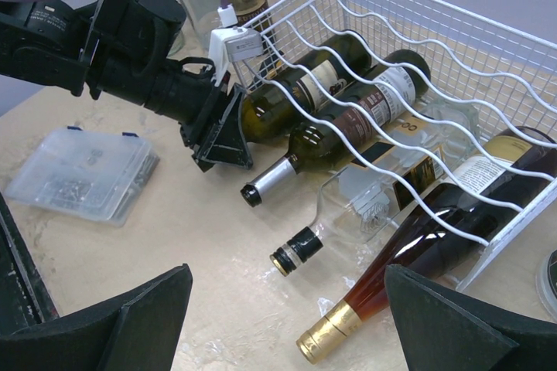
Q: If you number the objects in this photo along a horizontal line so that the wine bottle at <358, 202> gets a larger number than the black cap at <249, 191>, do you start counting from the left or right?
A: Left
Q: From the camera's view, is the claim 'the black cap at <249, 191> is not right of the wine bottle at <358, 202>' mistaken?
A: No
